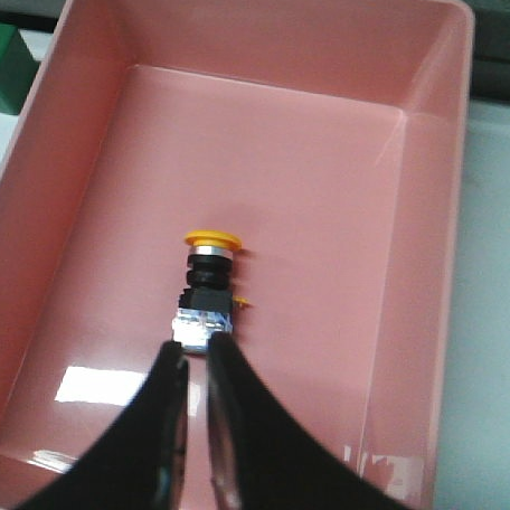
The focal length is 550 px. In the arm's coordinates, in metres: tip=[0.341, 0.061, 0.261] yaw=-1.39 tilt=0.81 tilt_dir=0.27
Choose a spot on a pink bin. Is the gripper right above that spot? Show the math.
Pink bin: pixel (282, 112)
Spot straight below the gripper: (204, 378)
Error right in the picture ≈ 0.044 m
Error up in the picture ≈ 0.231 m
Picture right, in the arm's axes = (cos(yaw), sin(yaw)) = (cos(-1.39), sin(-1.39)) = (0.180, -0.984)
Picture up, in the arm's axes = (-sin(yaw), cos(yaw)) = (0.984, 0.180)
Move = error right × picture right + error up × picture up = 0.044 × (0.180, -0.984) + 0.231 × (0.984, 0.180) = (0.235, -0.002) m
New position = tip + move = (0.341, 0.061) + (0.235, -0.002) = (0.576, 0.059) m
Distance to move = √(0.235² + (-0.002)²) = 0.235 m
Lined up (within 0.02 m)? 0.235 ≥ 0.02, so no
